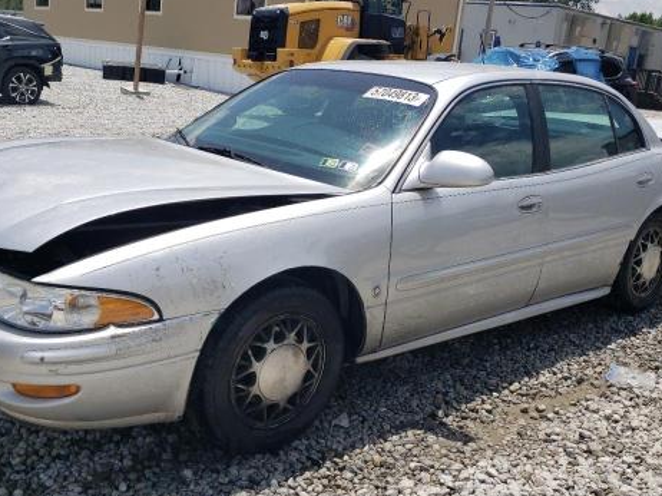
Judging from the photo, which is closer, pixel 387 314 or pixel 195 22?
pixel 387 314

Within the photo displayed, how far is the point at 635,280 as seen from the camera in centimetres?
492

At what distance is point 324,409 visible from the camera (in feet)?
11.2

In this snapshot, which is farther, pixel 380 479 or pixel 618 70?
pixel 618 70

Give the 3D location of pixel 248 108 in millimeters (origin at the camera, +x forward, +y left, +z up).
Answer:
(4024, 442, 748)

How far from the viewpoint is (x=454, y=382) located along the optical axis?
389 cm

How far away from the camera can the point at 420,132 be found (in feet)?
11.3

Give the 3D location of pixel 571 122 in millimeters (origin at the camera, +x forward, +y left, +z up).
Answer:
(4327, -1366, 714)

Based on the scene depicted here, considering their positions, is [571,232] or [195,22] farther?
[195,22]

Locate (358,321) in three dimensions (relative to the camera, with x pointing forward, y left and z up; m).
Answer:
(3.24, -0.12, -0.32)

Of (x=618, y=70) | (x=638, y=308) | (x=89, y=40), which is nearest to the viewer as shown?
(x=638, y=308)

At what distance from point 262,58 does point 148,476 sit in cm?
1411

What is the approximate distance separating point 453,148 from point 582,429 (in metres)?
1.44

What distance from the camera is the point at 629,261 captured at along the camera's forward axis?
4.76 metres

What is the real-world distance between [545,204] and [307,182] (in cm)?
141

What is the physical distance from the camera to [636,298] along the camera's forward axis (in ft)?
16.3

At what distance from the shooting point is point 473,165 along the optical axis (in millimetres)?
3197

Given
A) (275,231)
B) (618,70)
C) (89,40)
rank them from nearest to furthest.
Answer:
(275,231)
(618,70)
(89,40)

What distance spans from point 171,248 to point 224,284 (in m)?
0.23

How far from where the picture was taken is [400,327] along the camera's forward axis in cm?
339

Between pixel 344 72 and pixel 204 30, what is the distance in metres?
21.0

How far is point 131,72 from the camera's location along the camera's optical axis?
21.5 m

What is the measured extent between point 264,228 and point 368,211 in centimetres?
52
